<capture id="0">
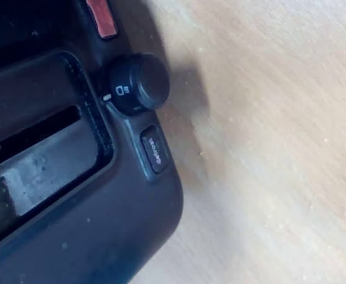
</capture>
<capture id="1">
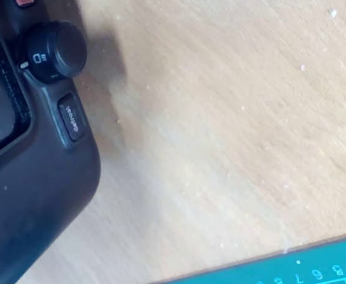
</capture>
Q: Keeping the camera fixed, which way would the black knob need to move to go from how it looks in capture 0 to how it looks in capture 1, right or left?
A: left
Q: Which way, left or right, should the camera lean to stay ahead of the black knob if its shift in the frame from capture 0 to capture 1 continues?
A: left
